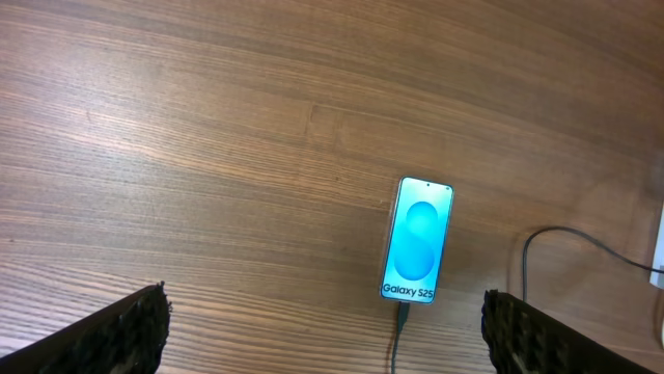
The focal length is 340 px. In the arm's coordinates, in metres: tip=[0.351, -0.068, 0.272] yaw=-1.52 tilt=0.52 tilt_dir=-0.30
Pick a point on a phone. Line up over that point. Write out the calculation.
Phone: at (422, 204)
Spot straight below the gripper: (282, 226)
Error right in the picture ≈ 0.166 m
Error up in the picture ≈ 0.026 m
Picture right, in the arm's axes = (cos(yaw), sin(yaw)) = (cos(-1.52), sin(-1.52)) = (0.051, -0.999)
Picture up, in the arm's axes = (-sin(yaw), cos(yaw)) = (0.999, 0.051)
Move = error right · picture right + error up · picture up = 0.166 · (0.051, -0.999) + 0.026 · (0.999, 0.051) = (0.034, -0.165) m
Target = tip + move = (0.351, -0.068) + (0.034, -0.165) = (0.385, -0.233) m
Length of the move = √(0.034² + (-0.165)²) = 0.168 m
Lined up before the move (within 0.02 m)? 0.168 ≥ 0.02, so no
